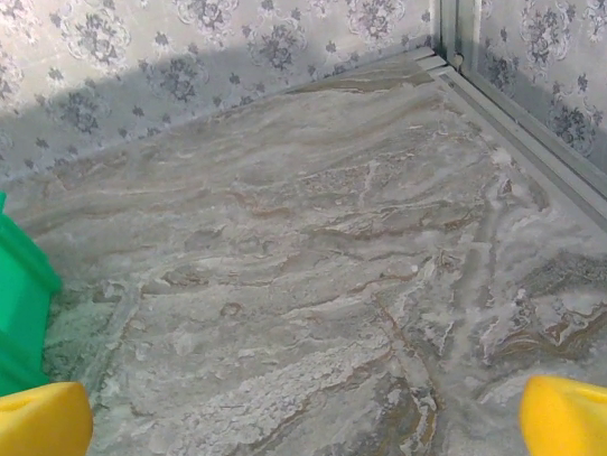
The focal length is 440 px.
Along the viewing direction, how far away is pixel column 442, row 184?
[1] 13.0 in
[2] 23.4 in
1
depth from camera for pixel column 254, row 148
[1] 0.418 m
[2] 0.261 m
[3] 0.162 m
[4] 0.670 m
1
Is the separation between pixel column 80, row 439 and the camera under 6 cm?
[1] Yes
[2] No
2
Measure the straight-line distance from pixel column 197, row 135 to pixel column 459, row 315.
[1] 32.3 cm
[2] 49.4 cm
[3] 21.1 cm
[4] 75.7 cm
1
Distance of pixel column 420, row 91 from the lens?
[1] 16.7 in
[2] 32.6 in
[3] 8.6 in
1
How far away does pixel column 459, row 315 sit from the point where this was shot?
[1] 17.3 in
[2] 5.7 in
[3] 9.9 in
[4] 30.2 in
3
